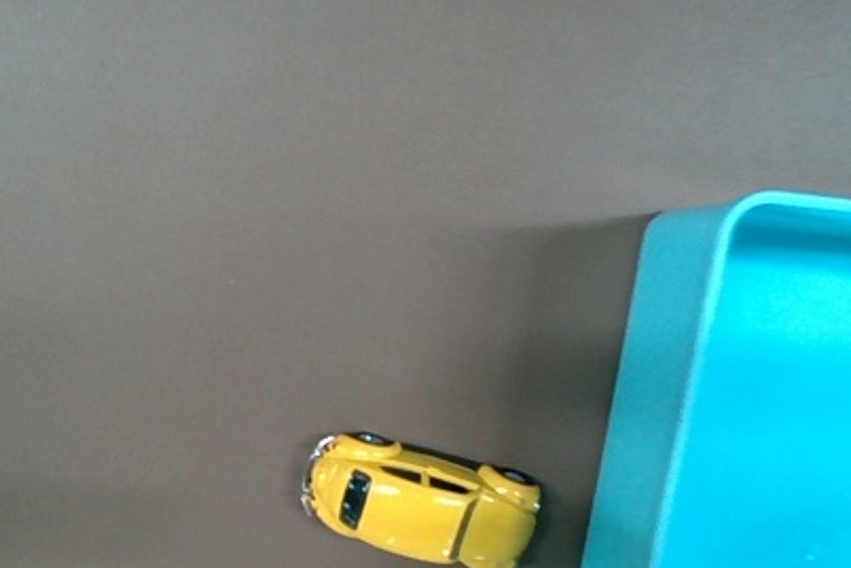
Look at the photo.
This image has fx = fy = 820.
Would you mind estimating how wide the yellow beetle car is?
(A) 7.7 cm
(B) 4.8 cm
(B) 4.8 cm
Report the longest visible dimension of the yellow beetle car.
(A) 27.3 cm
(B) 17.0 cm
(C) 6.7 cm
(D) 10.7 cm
(D) 10.7 cm
